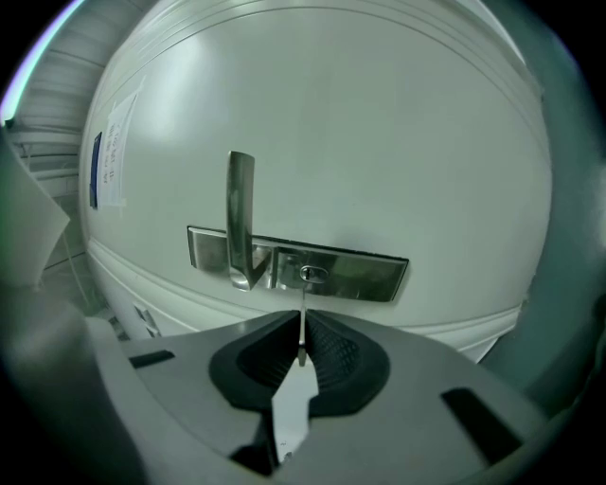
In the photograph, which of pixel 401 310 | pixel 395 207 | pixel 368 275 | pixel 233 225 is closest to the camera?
pixel 233 225

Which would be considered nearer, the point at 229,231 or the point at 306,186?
the point at 229,231

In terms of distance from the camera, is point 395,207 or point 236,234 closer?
point 236,234

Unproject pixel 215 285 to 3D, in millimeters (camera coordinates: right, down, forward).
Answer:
(-148, 71, 215)

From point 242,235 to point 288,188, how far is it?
0.078 metres

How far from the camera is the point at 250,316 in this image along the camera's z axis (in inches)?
8.86

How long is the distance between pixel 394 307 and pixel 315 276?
144mm

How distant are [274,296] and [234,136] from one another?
8.93 inches

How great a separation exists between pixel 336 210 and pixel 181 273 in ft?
0.949

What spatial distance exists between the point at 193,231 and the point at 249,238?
12.6 centimetres

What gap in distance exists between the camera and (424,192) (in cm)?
14.3

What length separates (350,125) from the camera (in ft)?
0.432

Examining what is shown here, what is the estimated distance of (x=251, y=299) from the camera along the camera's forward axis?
0.215 metres

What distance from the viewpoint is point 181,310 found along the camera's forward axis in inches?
9.21

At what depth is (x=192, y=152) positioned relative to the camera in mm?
155

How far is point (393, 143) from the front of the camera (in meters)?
0.131

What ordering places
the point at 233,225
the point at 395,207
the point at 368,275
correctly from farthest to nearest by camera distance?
the point at 368,275 > the point at 395,207 > the point at 233,225

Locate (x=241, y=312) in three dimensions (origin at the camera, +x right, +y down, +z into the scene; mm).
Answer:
(-107, 120, 226)

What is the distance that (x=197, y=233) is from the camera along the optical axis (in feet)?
0.598

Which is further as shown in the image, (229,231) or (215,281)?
(215,281)

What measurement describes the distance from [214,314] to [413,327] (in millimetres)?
379

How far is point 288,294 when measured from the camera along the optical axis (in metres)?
0.203

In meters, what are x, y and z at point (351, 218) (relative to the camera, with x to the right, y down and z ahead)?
(0.057, -0.030, 0.163)
